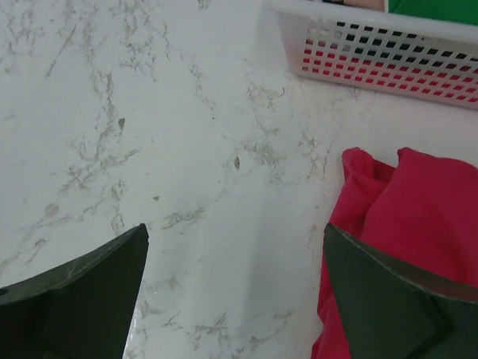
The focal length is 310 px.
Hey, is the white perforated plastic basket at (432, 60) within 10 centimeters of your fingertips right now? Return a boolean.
False
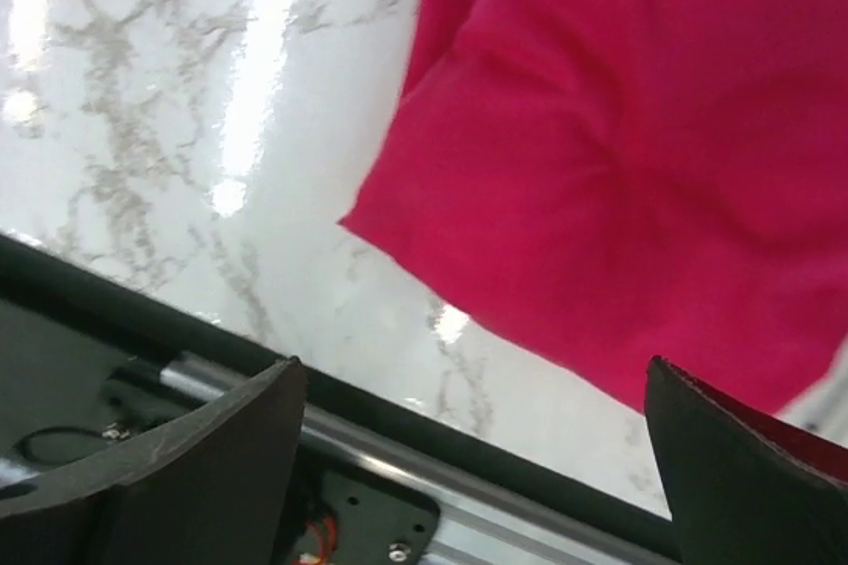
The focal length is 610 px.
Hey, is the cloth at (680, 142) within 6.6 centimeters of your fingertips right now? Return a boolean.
False
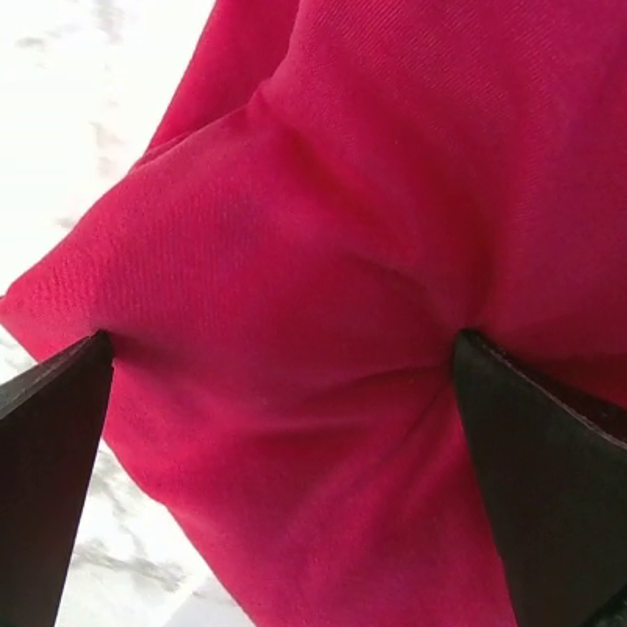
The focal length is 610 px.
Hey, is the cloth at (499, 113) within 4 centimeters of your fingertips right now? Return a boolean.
False
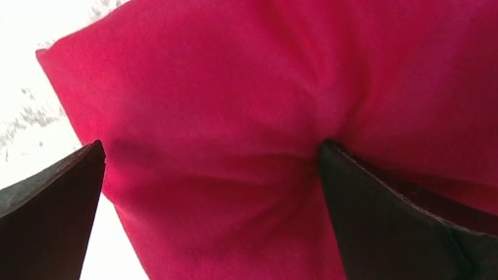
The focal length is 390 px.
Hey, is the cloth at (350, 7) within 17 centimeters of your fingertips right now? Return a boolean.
True
